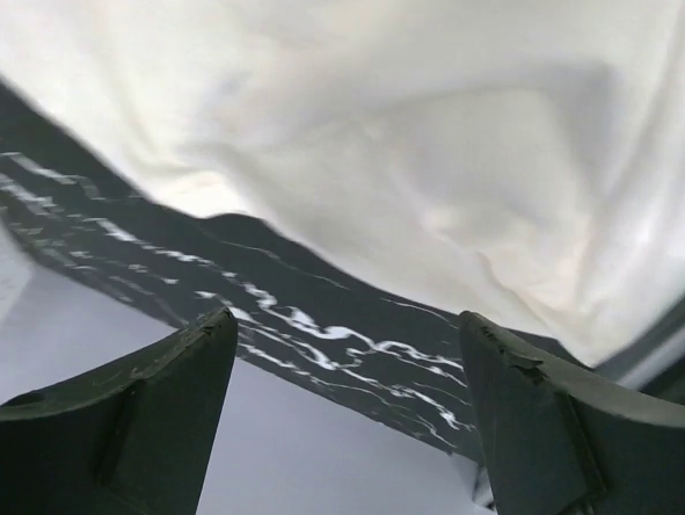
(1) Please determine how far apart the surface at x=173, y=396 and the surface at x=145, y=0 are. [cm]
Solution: The direct distance between the surface at x=173, y=396 and the surface at x=145, y=0 works out to 17.8 centimeters.
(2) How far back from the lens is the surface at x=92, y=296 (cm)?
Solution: The camera is separated from the surface at x=92, y=296 by 45.3 centimeters.
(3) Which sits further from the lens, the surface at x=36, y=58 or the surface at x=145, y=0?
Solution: As for the surface at x=145, y=0 and the surface at x=36, y=58, the farther away is the surface at x=36, y=58.
